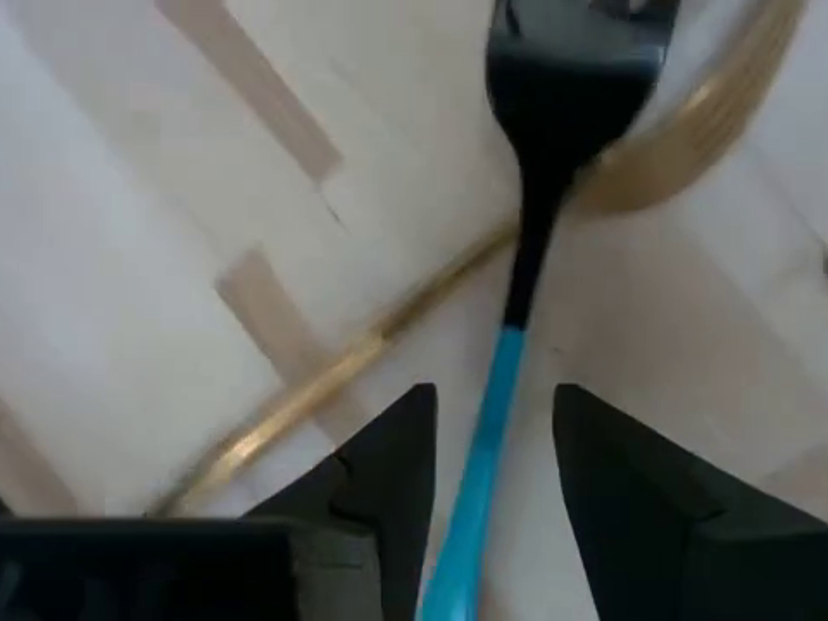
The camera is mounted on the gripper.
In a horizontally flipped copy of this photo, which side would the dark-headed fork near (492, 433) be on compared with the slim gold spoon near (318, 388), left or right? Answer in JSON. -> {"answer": "left"}
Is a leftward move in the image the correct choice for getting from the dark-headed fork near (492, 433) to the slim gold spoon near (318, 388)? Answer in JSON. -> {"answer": "yes"}
